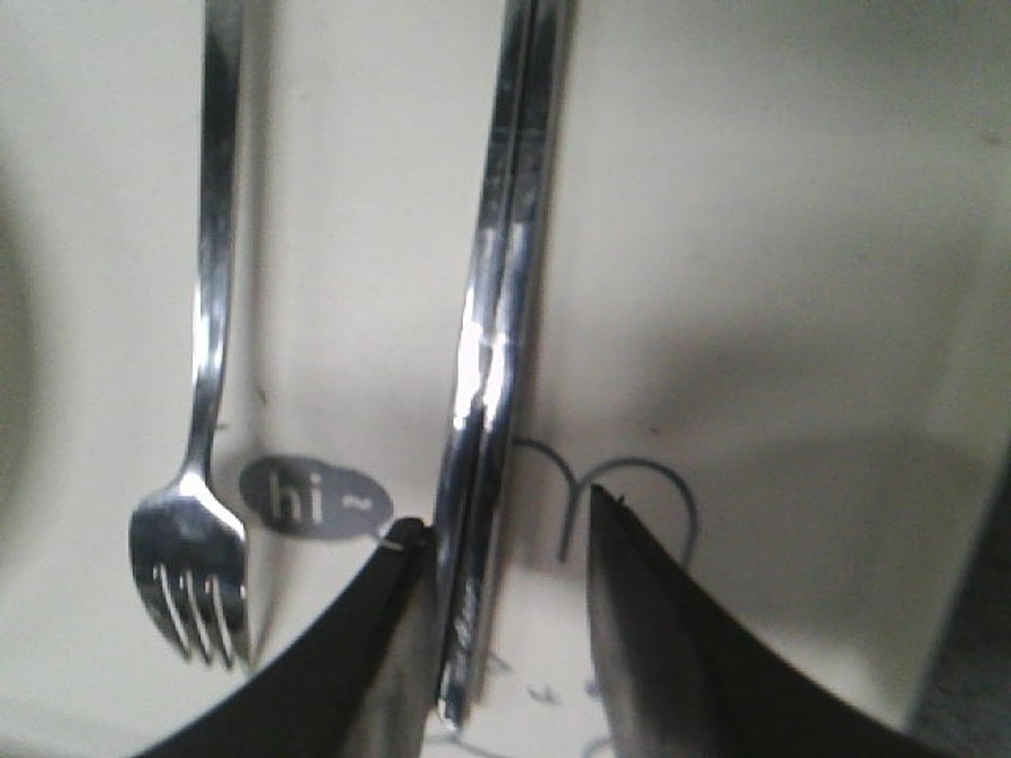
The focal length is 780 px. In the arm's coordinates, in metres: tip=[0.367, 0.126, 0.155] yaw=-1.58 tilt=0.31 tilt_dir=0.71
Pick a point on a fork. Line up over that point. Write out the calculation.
Fork: at (187, 540)
Going straight down, the gripper lands at: (551, 510)
Offset right in the picture ≈ -0.066 m
Offset up in the picture ≈ -0.003 m
Picture right, in the arm's axes = (cos(yaw), sin(yaw)) = (cos(-1.58), sin(-1.58)) = (-0.009, -1.000)
Picture up, in the arm's axes = (-sin(yaw), cos(yaw)) = (1.000, -0.009)
Move = offset right × picture right + offset up × picture up = -0.066 × (-0.009, -1.000) + (-0.003) × (1.000, -0.009) = (-0.002, 0.066) m
Target = tip + move = (0.367, 0.126) + (-0.002, 0.066) = (0.365, 0.192) m
Distance to move = √((-0.002)² + 0.066²) = 0.066 m
Lined up already (within 0.02 m)? 0.066 ≥ 0.02, so no
